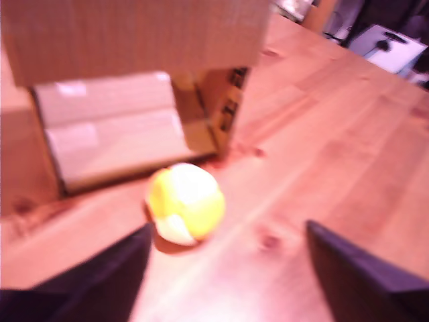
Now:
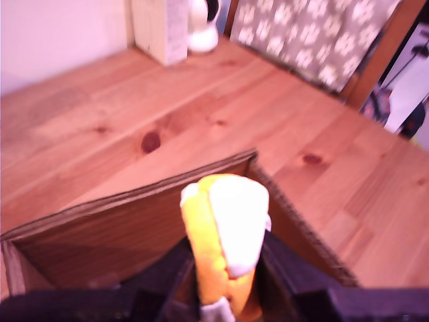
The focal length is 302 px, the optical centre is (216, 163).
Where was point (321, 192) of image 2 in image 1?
[275, 72]
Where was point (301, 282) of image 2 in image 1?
on the gripper
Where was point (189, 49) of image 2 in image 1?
out of view
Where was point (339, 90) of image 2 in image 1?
[301, 19]
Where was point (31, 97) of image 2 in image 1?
out of view
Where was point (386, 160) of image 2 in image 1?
[336, 62]
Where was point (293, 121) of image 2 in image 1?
hidden
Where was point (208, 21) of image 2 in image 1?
out of view
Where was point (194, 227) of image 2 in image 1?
moved
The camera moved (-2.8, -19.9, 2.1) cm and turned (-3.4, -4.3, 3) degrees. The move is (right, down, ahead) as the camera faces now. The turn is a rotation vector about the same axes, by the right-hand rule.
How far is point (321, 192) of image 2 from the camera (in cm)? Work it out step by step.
In image 1: (275, 72)
Lens distortion: small
Corrected for the turn = (275, 72) rotated by (3.4, 4.3, -3) degrees = (295, 47)
Shift in y = 47 - 192 = -145 px
Pixels from centre = 47 - 163 = -116 px
Depth = (focal length * move down - pixels from centre * move ahead) / shift = (302 * (-19.9) - (-116) * 2.1) / (-145) = (-6009.8 - (-243.6)) / (-145) = -5766.2 / (-145) = 39.8 cm
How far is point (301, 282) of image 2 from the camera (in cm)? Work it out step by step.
In image 1: it moves with the camera, so can't triangulate
Estimated depth ~ 7.9 cm
